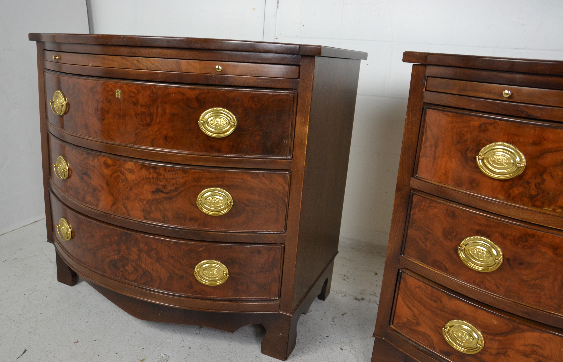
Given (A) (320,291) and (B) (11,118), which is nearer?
(A) (320,291)

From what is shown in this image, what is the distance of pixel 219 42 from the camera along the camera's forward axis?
1105 mm

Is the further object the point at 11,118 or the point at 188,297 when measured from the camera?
the point at 11,118

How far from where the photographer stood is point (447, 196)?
42.4 inches

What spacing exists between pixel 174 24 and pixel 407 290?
6.17 ft

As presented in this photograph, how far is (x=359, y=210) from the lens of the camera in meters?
2.29

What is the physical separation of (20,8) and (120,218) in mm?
1434

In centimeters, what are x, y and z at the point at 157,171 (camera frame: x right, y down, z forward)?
(-37, -3, 125)

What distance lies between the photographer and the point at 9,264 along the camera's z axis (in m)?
1.90

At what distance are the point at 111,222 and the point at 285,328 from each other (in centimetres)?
67

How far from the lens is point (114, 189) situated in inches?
52.1

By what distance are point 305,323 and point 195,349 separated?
17.2 inches

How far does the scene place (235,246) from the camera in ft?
4.25

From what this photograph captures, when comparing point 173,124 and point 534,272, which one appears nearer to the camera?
point 534,272

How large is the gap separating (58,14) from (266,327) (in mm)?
1993

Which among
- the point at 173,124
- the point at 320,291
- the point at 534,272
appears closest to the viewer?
the point at 534,272

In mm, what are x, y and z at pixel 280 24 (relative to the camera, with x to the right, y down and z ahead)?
(-6, -803, 2139)

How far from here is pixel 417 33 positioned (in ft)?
6.36

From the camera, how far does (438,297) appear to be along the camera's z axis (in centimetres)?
114

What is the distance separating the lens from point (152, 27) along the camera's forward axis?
2363 mm

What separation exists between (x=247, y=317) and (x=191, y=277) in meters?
0.24

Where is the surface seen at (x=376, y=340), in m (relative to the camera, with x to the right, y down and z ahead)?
(0.30, 0.51, 1.32)

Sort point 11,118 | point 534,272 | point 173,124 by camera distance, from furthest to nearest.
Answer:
point 11,118 > point 173,124 > point 534,272
